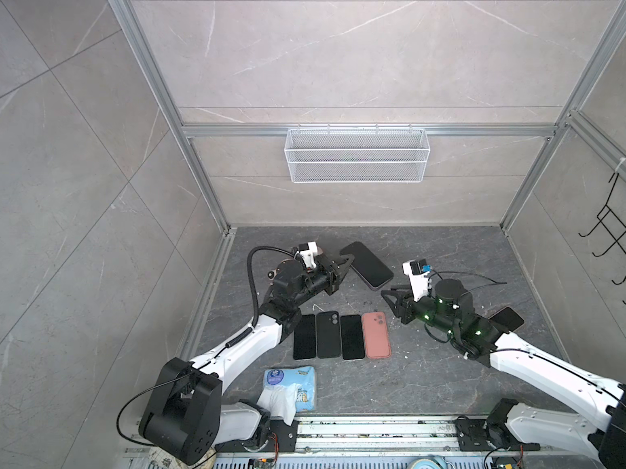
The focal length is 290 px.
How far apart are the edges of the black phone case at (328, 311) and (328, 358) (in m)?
0.150
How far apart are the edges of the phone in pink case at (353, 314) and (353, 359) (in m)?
0.140
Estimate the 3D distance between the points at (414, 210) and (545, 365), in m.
0.816
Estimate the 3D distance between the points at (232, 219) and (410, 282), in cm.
88.5
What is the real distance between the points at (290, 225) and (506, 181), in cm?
86.9
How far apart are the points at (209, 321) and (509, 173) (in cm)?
118.5
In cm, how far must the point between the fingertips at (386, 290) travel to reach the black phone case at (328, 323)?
28.3
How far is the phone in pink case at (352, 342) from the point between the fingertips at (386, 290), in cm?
24.1
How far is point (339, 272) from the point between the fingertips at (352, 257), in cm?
7.8
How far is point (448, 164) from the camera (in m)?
1.059
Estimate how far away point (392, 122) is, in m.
0.935
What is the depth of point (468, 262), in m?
1.118
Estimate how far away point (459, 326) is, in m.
0.584
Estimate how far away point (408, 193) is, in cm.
114.4
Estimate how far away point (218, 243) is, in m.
1.243
